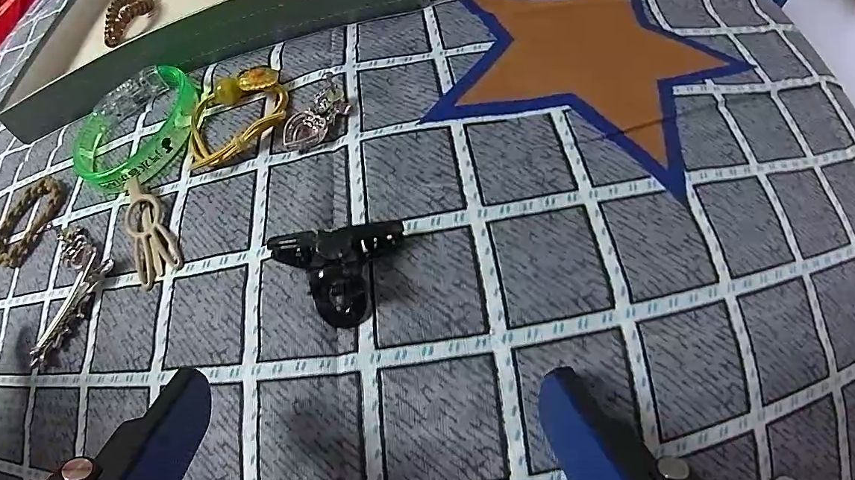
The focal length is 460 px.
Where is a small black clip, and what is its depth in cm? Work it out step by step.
Location: (337, 256)
Edges: (334, 230), (347, 328)
Size in the image = sqrt((347 - 334)^2 + (328 - 230)^2) = 99 px
Actual size: about 3.0 cm
Depth = focal length * actual size / size in the image = 460 * 3.0 / 99 = 13.9 cm
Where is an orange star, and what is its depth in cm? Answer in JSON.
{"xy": [586, 47], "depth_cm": 17.2}
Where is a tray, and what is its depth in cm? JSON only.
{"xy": [200, 23], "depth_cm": 20.0}
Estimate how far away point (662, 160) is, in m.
0.140
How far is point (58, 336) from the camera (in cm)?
16.2
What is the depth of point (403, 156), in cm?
16.4
